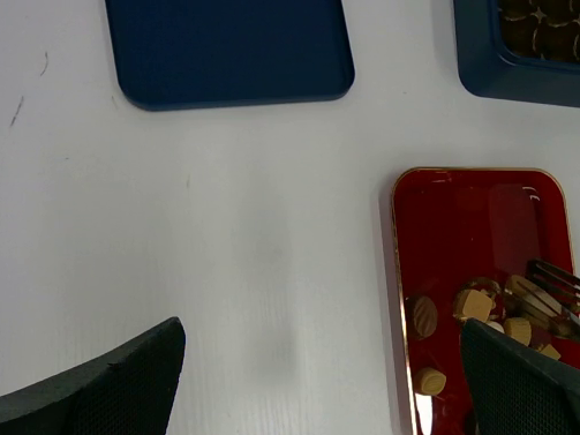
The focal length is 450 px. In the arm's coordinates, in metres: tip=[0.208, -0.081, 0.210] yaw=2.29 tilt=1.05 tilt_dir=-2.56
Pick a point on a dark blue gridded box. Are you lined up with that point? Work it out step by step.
Dark blue gridded box: at (524, 49)
Going straight down, the gripper lands at: (263, 341)
Error right in the image: about 0.209 m
Error up in the image: about 0.241 m
Image right, in the arm's axes = (cos(yaw), sin(yaw)) = (cos(2.29), sin(2.29)) = (-0.659, 0.752)
Image up, in the arm's axes = (-sin(yaw), cos(yaw)) = (-0.752, -0.659)
Move = error right * image right + error up * image up = 0.209 * (-0.659, 0.752) + 0.241 * (-0.752, -0.659) = (-0.319, -0.002) m
New position = tip + move = (0.208, -0.081) + (-0.319, -0.002) = (-0.111, -0.083) m
Length of the move = sqrt((-0.319)^2 + (-0.002)^2) = 0.319 m
Lined up (within 0.02 m)? 0.319 >= 0.02, so no
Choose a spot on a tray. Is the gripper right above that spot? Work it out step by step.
Tray: at (467, 225)
Going straight down, the gripper lands at: (263, 341)
Error right in the image: about 0.173 m
Error up in the image: about 0.099 m
Image right, in the arm's axes = (cos(yaw), sin(yaw)) = (cos(2.29), sin(2.29)) = (-0.659, 0.752)
Image up, in the arm's axes = (-sin(yaw), cos(yaw)) = (-0.752, -0.659)
Move = error right * image right + error up * image up = 0.173 * (-0.659, 0.752) + 0.099 * (-0.752, -0.659) = (-0.188, 0.065) m
New position = tip + move = (0.208, -0.081) + (-0.188, 0.065) = (0.020, -0.016) m
Length of the move = sqrt((-0.188)^2 + 0.065^2) = 0.199 m
Lined up (within 0.02 m)? 0.199 >= 0.02, so no
